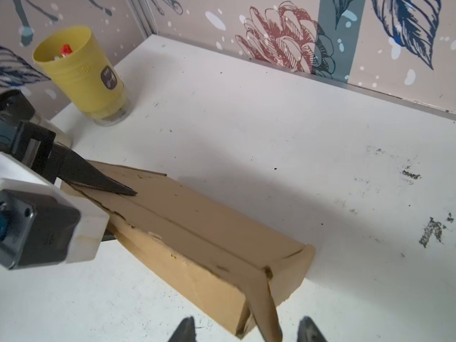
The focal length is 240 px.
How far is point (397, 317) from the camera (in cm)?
30.3
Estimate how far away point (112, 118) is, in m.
0.551
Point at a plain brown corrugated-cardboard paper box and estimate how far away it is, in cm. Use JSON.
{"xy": [237, 268], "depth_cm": 16.5}
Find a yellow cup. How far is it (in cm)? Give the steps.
Position in the image: (84, 74)
Endpoints: (65, 94), (106, 57)
Size in pixels = sqrt((106 - 65)**2 + (94 - 57)**2) = 55 px
Actual size ~ 10.5 cm
Depth = focal length * actual size / size in pixels = 240 * 10.5 / 55 = 45.8 cm
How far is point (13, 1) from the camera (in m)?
0.525
